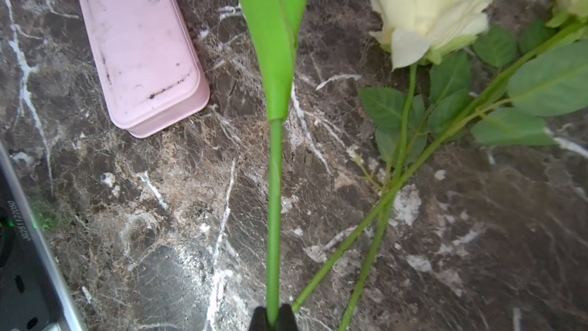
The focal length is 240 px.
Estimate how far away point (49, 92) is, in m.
0.260
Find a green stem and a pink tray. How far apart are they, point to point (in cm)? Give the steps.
Green stem: pixel (275, 124), depth ≈ 8.5 cm
Pink tray: pixel (151, 74), depth ≈ 21.0 cm
Offset in the image plane ≈ 12.8 cm
Depth offset = 21.0 - 8.5 = 12.5 cm
Straight-line distance = √(offset in the image plane² + depth offset²) = √(12.8² + 12.5²) = 17.9 cm
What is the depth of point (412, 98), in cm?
20.0
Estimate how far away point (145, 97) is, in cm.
20.7
